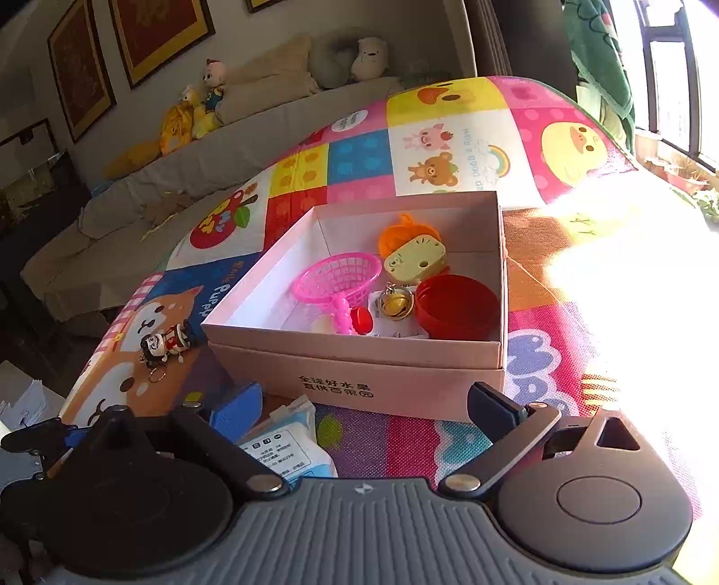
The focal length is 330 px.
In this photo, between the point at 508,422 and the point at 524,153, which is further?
the point at 524,153

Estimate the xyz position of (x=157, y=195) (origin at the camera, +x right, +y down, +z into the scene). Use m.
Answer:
(-1.105, -0.583, 1.480)

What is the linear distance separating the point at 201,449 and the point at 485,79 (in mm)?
677

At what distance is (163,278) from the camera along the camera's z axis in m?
0.49

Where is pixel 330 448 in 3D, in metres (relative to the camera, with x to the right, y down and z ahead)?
(-0.021, 0.092, 0.199)

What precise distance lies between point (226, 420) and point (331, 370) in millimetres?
98

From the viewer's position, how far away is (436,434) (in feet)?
0.62

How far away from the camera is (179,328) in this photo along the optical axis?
0.31m

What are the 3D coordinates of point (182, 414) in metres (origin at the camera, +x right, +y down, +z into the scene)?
(-0.052, 0.032, 0.082)

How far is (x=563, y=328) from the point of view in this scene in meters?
0.22

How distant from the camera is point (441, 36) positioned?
96.5 centimetres

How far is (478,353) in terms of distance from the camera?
15.2cm

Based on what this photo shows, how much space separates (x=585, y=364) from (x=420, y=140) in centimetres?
40.3

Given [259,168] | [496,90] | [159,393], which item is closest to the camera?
[159,393]

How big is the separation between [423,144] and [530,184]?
0.555 feet

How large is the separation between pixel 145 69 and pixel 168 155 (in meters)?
0.64

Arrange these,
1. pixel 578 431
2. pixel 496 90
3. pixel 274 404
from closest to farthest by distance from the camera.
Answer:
pixel 578 431 < pixel 274 404 < pixel 496 90

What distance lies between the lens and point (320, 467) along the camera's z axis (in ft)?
0.51

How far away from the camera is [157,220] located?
1.28m

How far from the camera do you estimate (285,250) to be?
309mm

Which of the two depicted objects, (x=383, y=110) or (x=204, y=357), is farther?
(x=383, y=110)
